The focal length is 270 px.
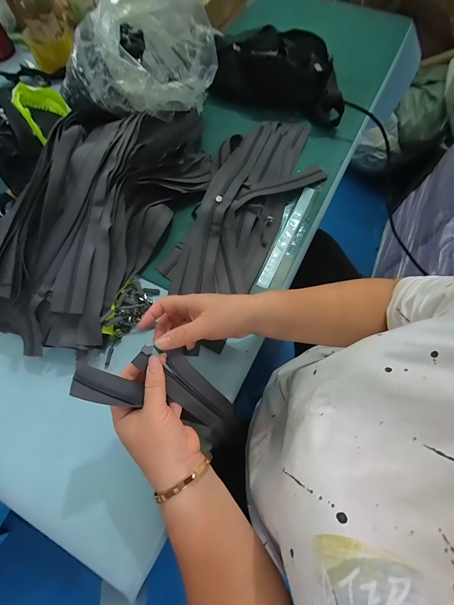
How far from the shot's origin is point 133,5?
1.328 ft

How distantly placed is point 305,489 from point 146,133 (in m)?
0.502

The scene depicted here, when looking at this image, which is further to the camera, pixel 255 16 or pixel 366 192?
pixel 366 192

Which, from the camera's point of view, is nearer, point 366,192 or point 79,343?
point 79,343

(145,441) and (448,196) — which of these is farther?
(448,196)

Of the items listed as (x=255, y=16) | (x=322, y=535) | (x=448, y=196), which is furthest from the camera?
(x=448, y=196)

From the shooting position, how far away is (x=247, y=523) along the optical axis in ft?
0.956

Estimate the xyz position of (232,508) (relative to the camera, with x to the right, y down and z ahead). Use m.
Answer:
(0.006, 0.217, 0.286)

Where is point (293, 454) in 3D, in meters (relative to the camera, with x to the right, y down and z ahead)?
(0.061, 0.138, 0.246)

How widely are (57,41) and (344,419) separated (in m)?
0.839

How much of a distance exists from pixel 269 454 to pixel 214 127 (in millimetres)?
590

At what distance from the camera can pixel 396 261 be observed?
1.069 metres

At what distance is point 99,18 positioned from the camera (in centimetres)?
35.7

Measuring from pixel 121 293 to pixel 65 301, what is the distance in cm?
7.6

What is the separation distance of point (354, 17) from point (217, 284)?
0.841 metres

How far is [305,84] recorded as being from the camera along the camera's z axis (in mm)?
513

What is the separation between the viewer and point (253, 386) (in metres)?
0.998

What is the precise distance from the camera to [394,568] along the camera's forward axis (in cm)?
15.7

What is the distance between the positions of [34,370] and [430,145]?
1.578 meters

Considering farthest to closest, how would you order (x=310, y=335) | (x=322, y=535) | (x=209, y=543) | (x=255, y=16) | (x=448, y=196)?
(x=448, y=196) > (x=255, y=16) > (x=310, y=335) > (x=209, y=543) > (x=322, y=535)

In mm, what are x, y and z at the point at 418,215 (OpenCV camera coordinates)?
(746, -340, 1056)

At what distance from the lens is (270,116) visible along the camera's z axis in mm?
540

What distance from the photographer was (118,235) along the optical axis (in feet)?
1.318
